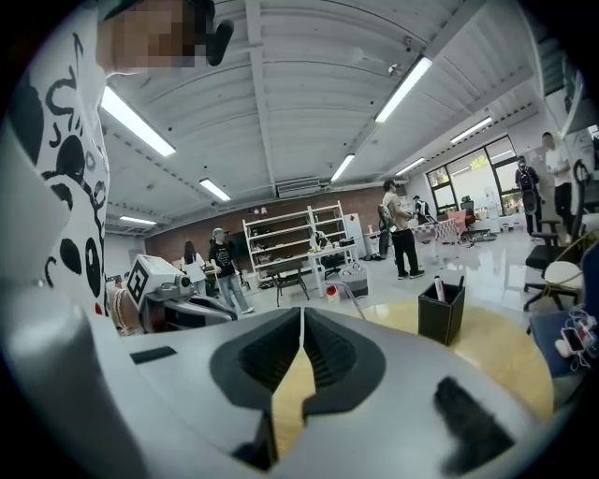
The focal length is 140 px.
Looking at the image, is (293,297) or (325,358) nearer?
(325,358)

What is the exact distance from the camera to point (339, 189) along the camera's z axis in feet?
14.784

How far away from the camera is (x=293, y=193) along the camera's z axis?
14.444 feet

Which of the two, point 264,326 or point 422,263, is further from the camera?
point 422,263

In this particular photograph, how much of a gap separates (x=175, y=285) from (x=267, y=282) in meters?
4.012

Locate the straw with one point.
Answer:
(351,295)

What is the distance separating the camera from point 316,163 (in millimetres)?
3564

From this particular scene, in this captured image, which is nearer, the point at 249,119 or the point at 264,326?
the point at 264,326

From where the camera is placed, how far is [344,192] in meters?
4.641

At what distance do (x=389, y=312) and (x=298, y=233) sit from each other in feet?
13.368

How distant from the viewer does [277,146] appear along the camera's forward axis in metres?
2.527

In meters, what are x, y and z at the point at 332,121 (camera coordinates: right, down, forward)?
(0.557, -2.123, 2.097)

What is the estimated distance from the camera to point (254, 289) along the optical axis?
3922 millimetres

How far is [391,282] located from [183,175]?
4733 millimetres

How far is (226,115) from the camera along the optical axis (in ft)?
4.858

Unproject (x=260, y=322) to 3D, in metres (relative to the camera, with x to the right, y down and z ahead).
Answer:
(-0.026, 0.053, 0.081)

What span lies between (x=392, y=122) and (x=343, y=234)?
3.369m

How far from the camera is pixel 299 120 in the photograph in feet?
6.422
